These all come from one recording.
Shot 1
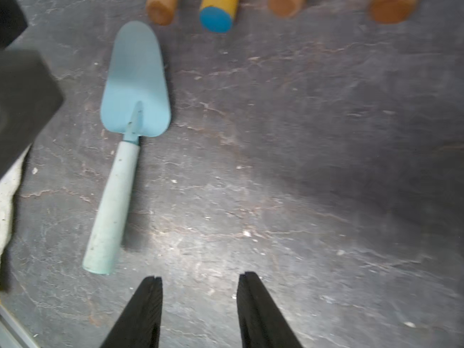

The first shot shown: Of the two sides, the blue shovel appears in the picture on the left.
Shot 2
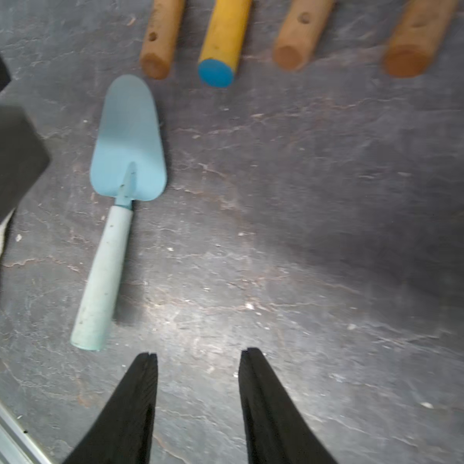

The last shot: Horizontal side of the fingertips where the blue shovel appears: left
